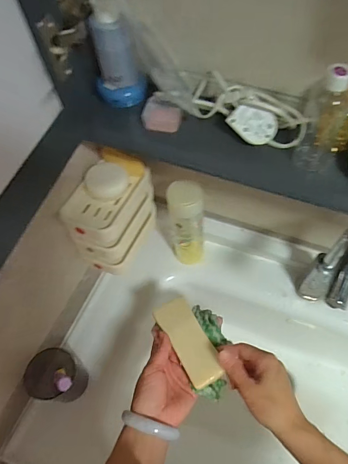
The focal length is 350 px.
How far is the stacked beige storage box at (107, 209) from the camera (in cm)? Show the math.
Edge pixels: (143, 163), (81, 253)
Physical size ≈ 17.8 cm
Size in the image = √((143 - 81)² + (253 - 163)²) = 109 px
Distance from the camera = focal length × physical size / size in the image = 350 × 17.8 / 109 = 57.2 cm
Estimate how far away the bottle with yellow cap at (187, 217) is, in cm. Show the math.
Edge pixels: (185, 180), (184, 264)
Physical size ≈ 15.3 cm
Size in the image = √((185 - 184)² + (264 - 180)²) = 84 px
Distance from the camera = focal length × physical size / size in the image = 350 × 15.3 / 84 = 63.8 cm
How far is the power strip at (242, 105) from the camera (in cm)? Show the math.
Edge pixels: (195, 86), (302, 139)
Physical size ≈ 14.6 cm
Size in the image = √((302 - 195)² + (139 - 86)²) = 119 px
Distance from the camera = focal length × physical size / size in the image = 350 × 14.6 / 119 = 42.9 cm
